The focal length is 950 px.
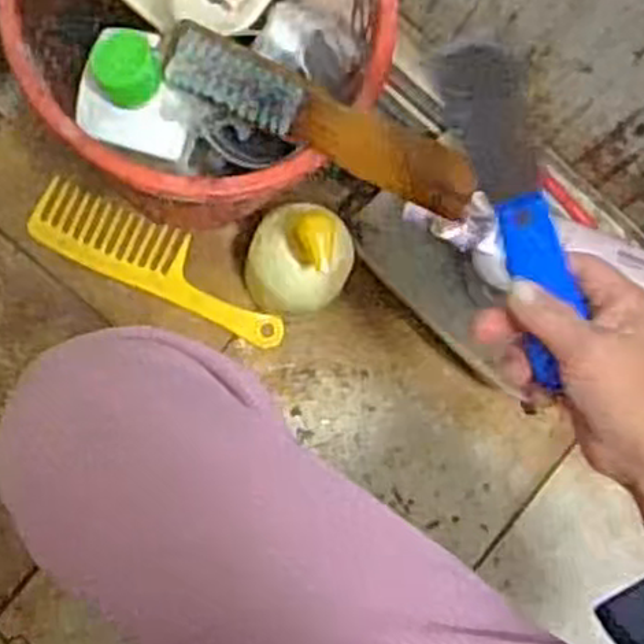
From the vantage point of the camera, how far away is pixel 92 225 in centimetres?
85.3

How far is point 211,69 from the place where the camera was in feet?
2.012

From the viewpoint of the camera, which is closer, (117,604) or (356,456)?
(117,604)

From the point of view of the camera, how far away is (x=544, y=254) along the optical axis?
0.481 metres

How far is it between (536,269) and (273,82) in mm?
224

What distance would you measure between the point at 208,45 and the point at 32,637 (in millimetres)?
508

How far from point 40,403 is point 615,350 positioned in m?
0.271

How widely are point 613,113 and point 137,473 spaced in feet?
1.641

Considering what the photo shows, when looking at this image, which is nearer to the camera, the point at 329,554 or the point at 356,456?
the point at 329,554

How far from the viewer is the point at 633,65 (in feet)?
2.315

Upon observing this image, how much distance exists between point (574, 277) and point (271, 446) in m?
0.177

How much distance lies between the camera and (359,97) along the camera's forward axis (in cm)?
64.6

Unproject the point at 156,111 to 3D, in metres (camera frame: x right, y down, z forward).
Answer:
(-0.110, -0.137, 0.647)

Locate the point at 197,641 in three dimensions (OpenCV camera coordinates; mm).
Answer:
(-57, 146, 420)

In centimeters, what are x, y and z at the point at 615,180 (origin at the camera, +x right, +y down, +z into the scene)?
(24.3, -11.5, 81.9)

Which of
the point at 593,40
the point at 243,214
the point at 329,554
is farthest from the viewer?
the point at 243,214

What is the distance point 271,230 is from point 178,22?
188 millimetres

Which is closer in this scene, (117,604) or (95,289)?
(117,604)

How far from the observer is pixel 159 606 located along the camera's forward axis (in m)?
0.425

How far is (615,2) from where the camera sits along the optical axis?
67.1cm

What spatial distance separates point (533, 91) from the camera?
0.795 metres

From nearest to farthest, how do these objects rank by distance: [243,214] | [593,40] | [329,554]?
[329,554] → [593,40] → [243,214]

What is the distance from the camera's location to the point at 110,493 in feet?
1.433
